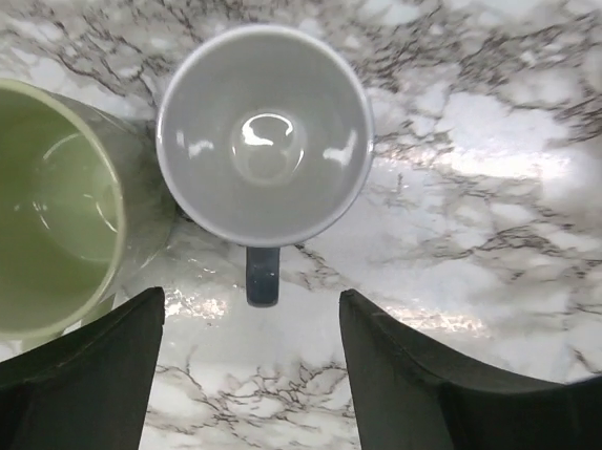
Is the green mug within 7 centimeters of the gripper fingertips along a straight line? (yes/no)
No
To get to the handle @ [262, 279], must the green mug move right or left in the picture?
right
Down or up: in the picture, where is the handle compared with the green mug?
down
